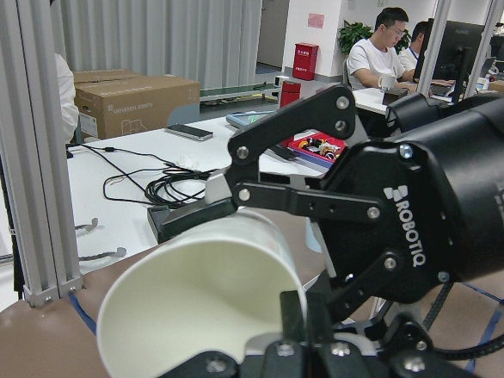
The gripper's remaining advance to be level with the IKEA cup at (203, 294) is 2 inches.
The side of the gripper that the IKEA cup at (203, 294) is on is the left.
